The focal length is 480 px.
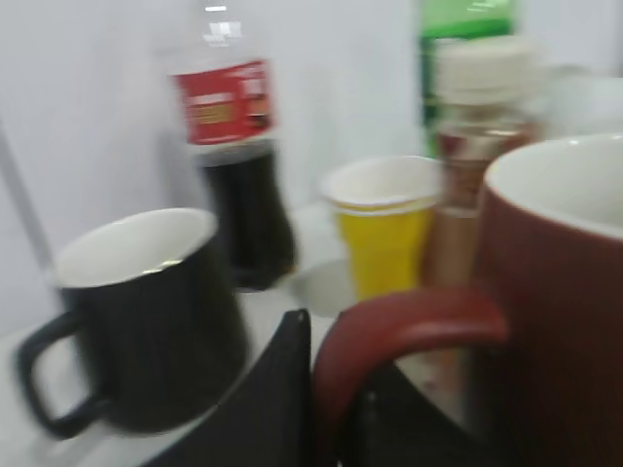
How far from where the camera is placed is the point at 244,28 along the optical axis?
307 millimetres

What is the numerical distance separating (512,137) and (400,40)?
14.74 inches

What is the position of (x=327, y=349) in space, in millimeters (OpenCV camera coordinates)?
(3, 24, 88)

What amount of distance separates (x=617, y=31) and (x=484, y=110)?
718 millimetres

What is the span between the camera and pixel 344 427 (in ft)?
0.277

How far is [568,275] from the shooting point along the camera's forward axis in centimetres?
7.5

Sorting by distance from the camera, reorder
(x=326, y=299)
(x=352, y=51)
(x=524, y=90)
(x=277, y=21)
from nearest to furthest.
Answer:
(x=524, y=90), (x=326, y=299), (x=277, y=21), (x=352, y=51)

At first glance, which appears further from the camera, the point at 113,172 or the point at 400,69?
the point at 400,69

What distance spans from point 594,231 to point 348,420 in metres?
0.050

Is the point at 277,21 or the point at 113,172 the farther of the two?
the point at 277,21

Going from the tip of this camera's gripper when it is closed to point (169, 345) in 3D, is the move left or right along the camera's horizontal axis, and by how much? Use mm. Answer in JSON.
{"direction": "left", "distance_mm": 69}

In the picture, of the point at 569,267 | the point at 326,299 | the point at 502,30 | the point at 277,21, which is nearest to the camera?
the point at 569,267

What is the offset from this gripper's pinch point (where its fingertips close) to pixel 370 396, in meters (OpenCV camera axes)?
(0.007, -0.002, -0.041)

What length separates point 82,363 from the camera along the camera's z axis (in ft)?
0.774

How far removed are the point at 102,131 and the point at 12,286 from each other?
0.129m

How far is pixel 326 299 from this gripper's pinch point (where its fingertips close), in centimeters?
20.5

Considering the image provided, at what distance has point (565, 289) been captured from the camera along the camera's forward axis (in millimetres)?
76

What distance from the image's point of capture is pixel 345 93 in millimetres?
477

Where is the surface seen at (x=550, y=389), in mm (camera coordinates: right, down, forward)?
(41, 30, 83)

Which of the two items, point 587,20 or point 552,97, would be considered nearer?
point 552,97

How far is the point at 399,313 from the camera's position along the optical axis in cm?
8.4

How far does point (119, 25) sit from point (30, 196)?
13.7 cm

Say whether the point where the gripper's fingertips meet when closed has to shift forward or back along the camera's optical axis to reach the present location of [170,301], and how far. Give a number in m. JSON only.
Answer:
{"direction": "forward", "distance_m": 0.103}

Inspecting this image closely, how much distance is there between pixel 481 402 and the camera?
0.327ft

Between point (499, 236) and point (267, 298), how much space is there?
0.265m

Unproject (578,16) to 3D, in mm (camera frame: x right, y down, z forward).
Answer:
(356, -268, 644)

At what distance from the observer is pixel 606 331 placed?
0.239 feet
